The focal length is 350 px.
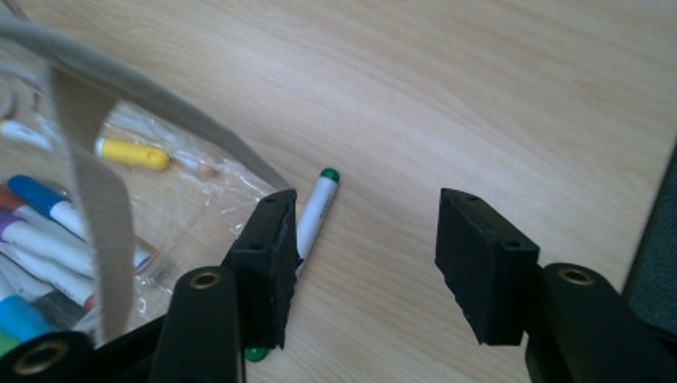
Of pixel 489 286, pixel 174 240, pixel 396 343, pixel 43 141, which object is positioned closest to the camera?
pixel 489 286

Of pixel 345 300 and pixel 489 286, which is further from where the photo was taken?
pixel 345 300

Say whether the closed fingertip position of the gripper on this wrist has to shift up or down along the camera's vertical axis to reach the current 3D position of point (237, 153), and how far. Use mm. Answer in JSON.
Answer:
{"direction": "up", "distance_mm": 26}

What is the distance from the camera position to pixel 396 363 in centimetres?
22.2

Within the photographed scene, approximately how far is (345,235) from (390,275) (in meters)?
0.041

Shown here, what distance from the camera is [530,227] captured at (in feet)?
0.792

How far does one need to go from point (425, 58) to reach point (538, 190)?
135 mm

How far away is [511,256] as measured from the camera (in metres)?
0.071

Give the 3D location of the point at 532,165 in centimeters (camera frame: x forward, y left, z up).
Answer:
(25.3, -14.3, 1.9)

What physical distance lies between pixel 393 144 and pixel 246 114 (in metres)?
0.118

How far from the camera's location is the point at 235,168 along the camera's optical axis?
263 millimetres

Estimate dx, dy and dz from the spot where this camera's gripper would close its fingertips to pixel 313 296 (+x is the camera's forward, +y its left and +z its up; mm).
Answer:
(124, 25, -65)

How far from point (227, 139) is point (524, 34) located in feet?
0.857

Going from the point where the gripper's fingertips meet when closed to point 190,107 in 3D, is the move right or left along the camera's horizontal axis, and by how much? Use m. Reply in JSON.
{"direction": "left", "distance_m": 0.063}

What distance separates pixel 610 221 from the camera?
9.45 inches

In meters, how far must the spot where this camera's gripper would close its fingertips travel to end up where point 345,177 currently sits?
0.147

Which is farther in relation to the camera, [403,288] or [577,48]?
[577,48]

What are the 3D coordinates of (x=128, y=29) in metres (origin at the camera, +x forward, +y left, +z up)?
(0.304, 0.185, 0.143)

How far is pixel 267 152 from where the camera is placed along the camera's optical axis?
26.7 centimetres

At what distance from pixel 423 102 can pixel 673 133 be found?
18.3cm

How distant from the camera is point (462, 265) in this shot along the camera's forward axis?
0.290ft

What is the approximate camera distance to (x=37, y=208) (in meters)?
0.245

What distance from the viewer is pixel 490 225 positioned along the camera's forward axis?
0.262 ft

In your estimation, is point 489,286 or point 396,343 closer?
point 489,286

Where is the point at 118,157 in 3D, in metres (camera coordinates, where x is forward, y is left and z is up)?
(0.254, 0.161, 0.025)

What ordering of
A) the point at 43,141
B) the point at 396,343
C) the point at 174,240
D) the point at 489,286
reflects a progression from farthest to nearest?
the point at 43,141
the point at 174,240
the point at 396,343
the point at 489,286

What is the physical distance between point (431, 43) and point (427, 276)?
188 mm
